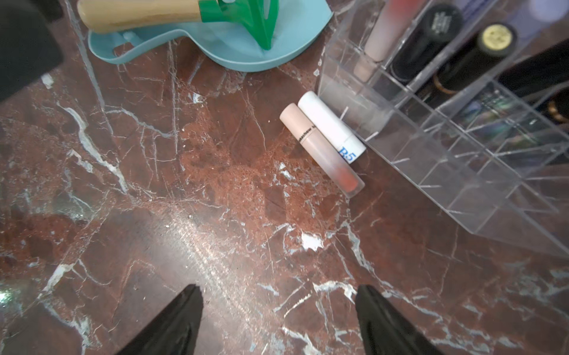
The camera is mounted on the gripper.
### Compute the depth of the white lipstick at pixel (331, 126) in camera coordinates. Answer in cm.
17.0 cm

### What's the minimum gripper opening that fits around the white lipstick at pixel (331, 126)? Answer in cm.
1.8 cm

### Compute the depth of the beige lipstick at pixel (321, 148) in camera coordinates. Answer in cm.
16.9 cm

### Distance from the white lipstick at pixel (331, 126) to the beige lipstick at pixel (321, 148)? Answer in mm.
19 mm

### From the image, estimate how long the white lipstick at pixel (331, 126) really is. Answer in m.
0.068 m

